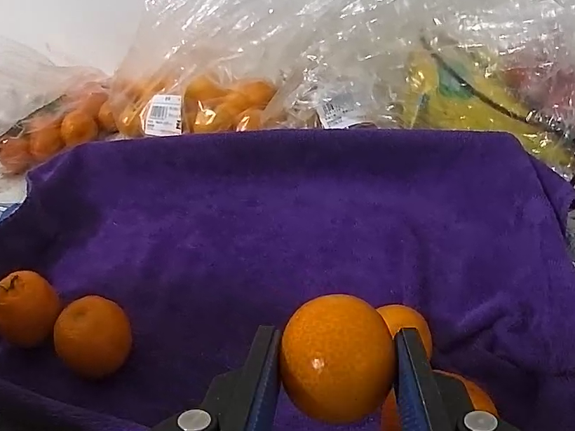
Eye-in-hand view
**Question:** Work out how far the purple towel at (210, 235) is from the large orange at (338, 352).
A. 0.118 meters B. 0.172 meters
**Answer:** B

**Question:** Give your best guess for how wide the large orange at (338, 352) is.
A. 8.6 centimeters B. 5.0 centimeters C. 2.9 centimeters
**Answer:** C

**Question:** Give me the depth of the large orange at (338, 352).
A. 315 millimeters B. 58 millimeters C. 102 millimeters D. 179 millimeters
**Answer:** C

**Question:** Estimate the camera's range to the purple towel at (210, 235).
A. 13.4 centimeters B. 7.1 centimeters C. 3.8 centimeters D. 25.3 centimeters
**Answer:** D

